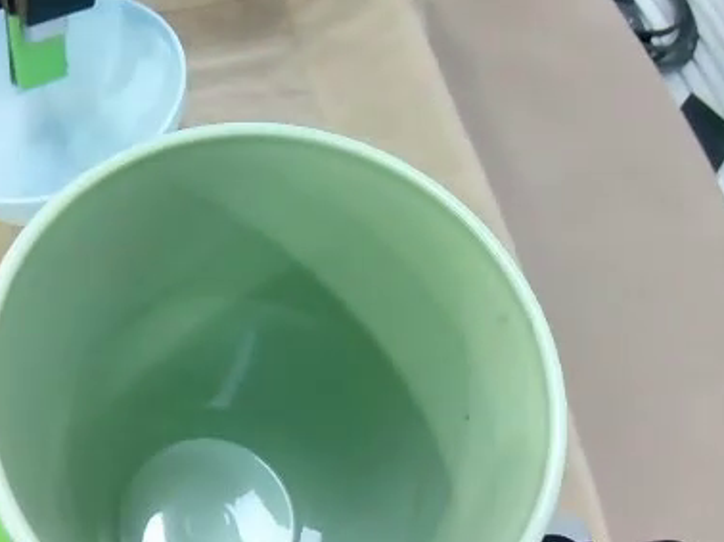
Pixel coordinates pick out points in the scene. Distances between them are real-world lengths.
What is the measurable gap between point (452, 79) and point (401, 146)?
71mm

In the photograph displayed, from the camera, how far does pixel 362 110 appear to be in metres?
0.321

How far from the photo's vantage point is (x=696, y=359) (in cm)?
30.1

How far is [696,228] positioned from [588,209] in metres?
0.064

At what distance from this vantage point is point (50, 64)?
0.790 ft

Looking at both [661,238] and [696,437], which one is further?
[661,238]

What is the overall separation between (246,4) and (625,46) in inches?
8.98

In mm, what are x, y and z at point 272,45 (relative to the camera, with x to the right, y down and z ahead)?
(-44, -115, 340)

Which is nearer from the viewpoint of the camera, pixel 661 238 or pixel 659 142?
pixel 661 238

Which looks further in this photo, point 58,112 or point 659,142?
point 659,142

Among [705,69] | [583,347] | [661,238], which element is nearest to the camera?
[583,347]

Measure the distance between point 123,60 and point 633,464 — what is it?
0.272m

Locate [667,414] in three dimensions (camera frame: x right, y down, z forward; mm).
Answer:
(137, 64, 286)

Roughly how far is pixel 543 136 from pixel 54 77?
0.237 m

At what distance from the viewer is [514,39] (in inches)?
14.93

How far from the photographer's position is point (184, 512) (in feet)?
0.597

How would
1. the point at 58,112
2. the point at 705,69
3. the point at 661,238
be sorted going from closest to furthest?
1. the point at 58,112
2. the point at 661,238
3. the point at 705,69

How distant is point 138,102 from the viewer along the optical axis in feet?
0.855

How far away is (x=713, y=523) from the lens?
0.870 ft

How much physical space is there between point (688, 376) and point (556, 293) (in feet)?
0.246

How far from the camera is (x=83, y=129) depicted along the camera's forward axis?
26.4 centimetres

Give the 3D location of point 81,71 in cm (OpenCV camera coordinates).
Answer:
(-11.7, -8.4, 26.7)

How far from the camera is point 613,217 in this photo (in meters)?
0.330
